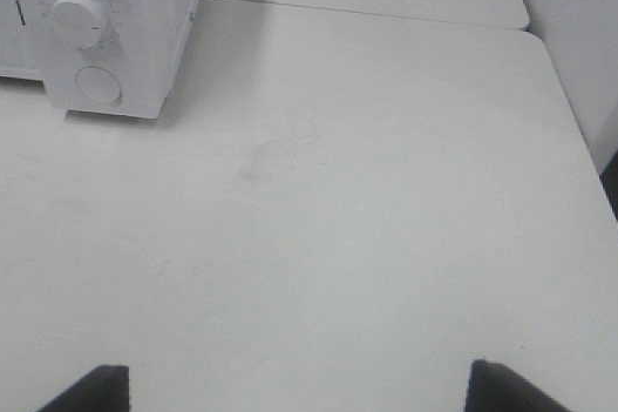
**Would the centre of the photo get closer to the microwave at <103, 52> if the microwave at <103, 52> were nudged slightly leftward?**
no

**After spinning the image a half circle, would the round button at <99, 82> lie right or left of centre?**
right

